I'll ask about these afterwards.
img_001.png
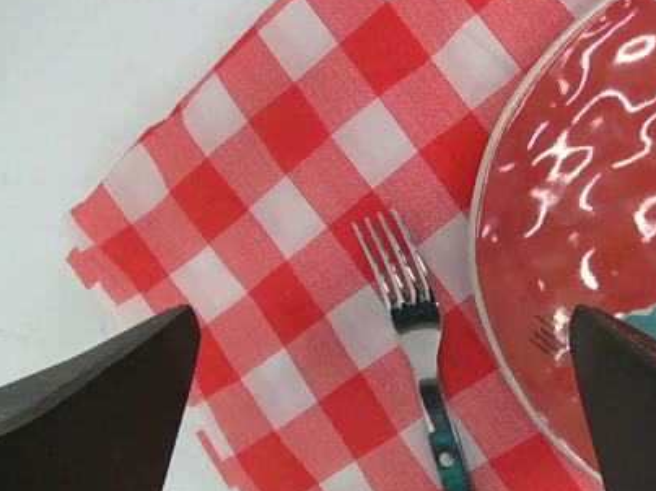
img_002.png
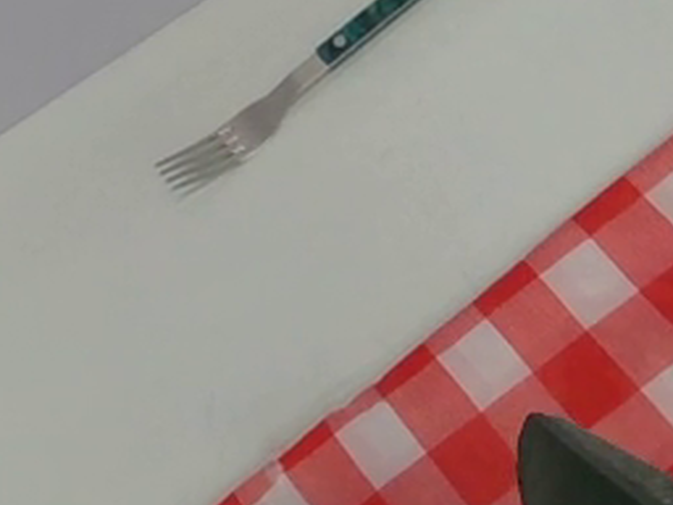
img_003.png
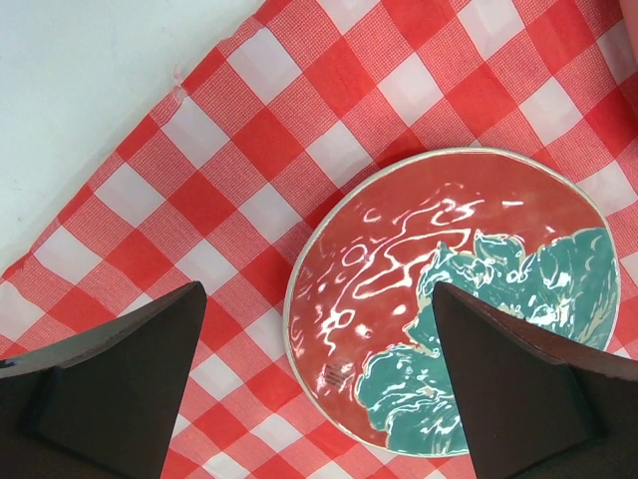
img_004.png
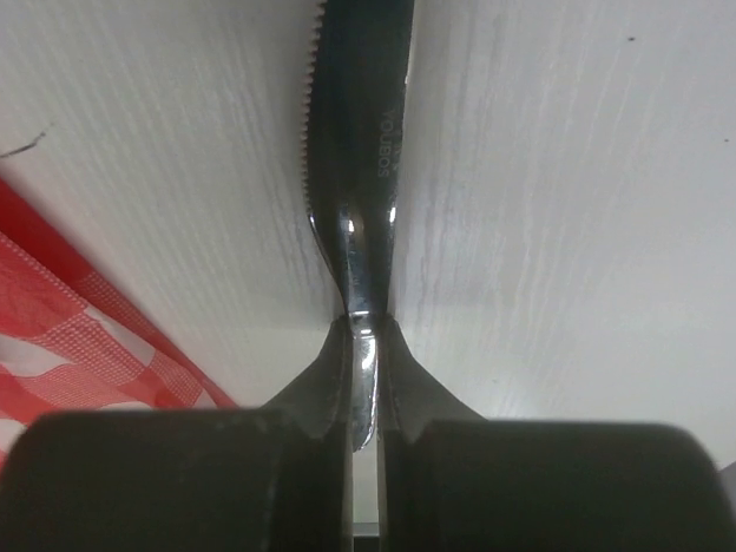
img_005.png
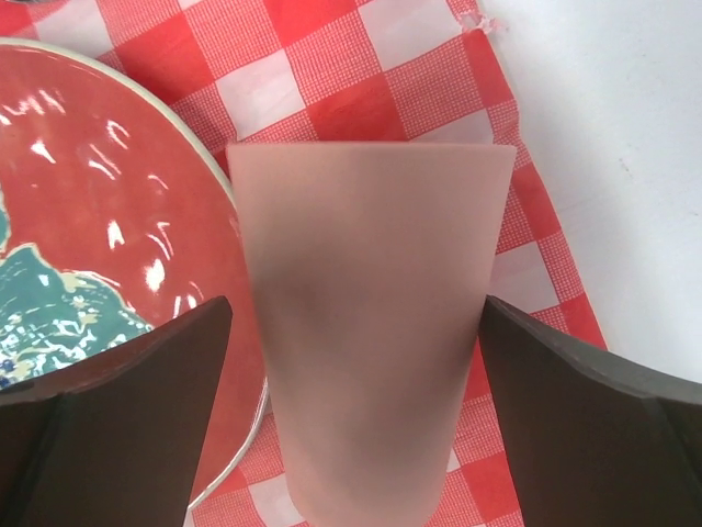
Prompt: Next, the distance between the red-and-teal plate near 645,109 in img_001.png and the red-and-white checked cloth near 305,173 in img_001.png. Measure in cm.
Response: 15.0 centimetres

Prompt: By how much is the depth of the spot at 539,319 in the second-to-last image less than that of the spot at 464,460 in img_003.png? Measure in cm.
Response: 15.7 centimetres

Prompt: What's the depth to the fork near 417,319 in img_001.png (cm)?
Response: 28.4 centimetres

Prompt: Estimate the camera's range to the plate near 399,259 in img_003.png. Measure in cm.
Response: 25.2 centimetres

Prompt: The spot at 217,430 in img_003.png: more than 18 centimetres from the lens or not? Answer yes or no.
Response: yes

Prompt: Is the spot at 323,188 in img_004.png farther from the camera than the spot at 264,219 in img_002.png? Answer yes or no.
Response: no

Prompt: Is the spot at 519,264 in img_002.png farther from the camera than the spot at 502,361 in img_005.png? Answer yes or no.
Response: yes

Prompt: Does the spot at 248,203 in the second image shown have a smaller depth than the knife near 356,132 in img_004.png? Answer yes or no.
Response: no

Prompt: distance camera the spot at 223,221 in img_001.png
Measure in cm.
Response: 32.4 centimetres

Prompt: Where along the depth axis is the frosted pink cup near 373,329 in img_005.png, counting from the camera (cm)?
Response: 11.5 centimetres

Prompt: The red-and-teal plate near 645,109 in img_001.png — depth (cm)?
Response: 23.5 centimetres

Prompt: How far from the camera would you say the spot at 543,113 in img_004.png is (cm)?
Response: 9.6 centimetres

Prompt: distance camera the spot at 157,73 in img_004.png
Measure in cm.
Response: 8.8 centimetres

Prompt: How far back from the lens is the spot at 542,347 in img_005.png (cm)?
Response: 10.1 centimetres

